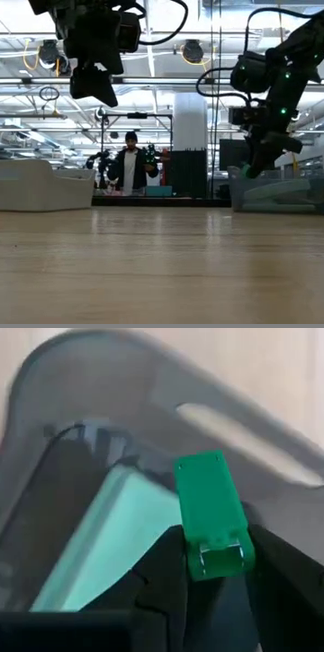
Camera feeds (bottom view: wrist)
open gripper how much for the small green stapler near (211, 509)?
1.7 cm
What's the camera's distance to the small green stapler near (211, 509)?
9.8 cm
